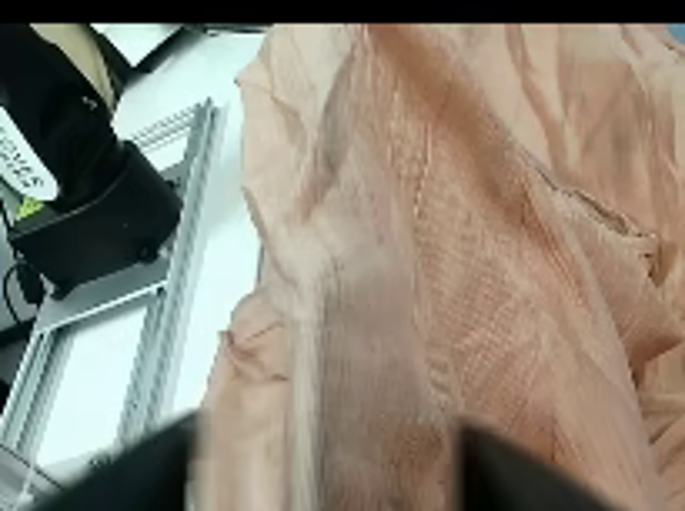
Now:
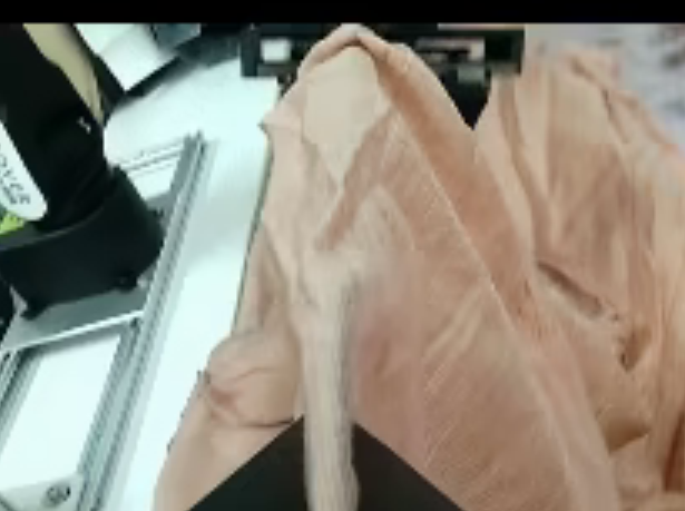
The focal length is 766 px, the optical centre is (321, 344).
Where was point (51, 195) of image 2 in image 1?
[62, 175]
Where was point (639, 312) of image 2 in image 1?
[665, 226]
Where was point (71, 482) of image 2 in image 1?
[111, 451]
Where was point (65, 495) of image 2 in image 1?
[106, 464]
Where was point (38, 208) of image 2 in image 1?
[51, 189]
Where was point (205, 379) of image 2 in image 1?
[228, 338]
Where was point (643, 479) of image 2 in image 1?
[680, 392]
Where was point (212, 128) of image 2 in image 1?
[222, 94]
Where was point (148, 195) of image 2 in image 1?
[163, 167]
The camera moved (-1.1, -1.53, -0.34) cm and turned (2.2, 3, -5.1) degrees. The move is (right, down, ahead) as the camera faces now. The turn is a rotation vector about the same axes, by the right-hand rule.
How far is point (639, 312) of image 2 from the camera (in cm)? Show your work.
Match in image 1: (665, 226)
Lens distortion: small
Corrected for the turn = (665, 226) rotated by (-2.2, -3, 5.1) degrees = (624, 287)
Disparity in y = 287 - 312 = -25 px
Pixels from centre = 287 - 344 = -57 px
Depth = (focal length * move down - pixels from centre * move ahead) / disparity = (766 * (-1.53) - (-57) * (-0.34)) / (-25) = (-1171.98 - 19.38) / (-25) = -1191.36 / (-25) = 47.7 cm
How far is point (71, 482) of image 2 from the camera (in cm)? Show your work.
Match in image 1: (111, 451)
Lens distortion: small
Corrected for the turn = (111, 451) rotated by (-2.2, -3, 5.1) degrees = (56, 462)
Disparity in y = 462 - 482 = -20 px
Pixels from centre = 462 - 344 = 118 px
Depth = (focal length * move down - pixels from centre * move ahead) / disparity = (766 * (-1.53) - 118 * (-0.34)) / (-20) = (-1171.98 - (-40.12)) / (-20) = -1131.86 / (-20) = 56.6 cm
